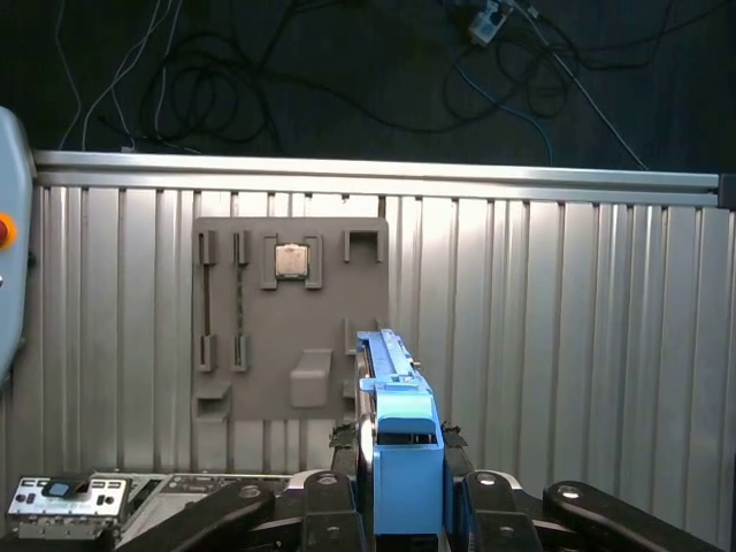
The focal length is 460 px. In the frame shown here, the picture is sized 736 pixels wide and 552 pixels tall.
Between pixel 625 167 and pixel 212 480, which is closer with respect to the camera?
pixel 212 480

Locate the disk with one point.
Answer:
[397,454]

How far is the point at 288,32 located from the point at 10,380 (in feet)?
3.776

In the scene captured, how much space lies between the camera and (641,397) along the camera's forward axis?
51.0 centimetres

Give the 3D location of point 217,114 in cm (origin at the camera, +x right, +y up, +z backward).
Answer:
(-43.0, 47.9, -129.6)

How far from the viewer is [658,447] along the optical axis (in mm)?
512

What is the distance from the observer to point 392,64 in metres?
1.295

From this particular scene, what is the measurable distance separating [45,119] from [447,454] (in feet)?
5.225

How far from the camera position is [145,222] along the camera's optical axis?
0.483 meters

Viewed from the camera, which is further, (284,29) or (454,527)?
(284,29)

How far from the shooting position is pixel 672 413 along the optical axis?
51.2cm

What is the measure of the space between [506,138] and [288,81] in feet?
2.132

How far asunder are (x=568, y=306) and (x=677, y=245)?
0.469 feet

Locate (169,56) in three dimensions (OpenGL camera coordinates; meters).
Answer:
(-0.568, 0.644, -1.291)

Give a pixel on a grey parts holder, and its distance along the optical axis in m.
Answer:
[290,312], 0.484 m

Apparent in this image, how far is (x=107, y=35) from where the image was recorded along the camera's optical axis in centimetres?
129.2

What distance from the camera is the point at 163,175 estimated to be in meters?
0.482

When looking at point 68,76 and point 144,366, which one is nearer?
point 144,366

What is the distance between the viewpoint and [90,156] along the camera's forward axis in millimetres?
478
